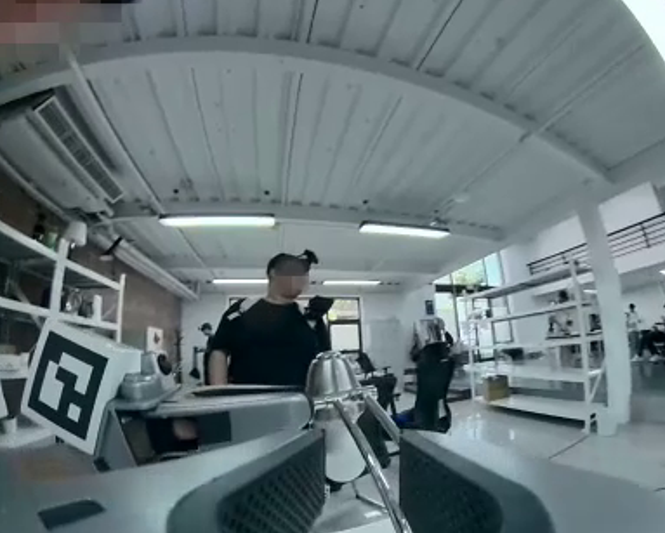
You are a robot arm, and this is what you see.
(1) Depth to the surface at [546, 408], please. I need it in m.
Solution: 2.31
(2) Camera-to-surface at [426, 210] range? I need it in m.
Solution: 3.43
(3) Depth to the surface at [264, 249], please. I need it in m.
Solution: 4.41
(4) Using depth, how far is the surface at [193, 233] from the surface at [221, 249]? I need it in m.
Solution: 0.64
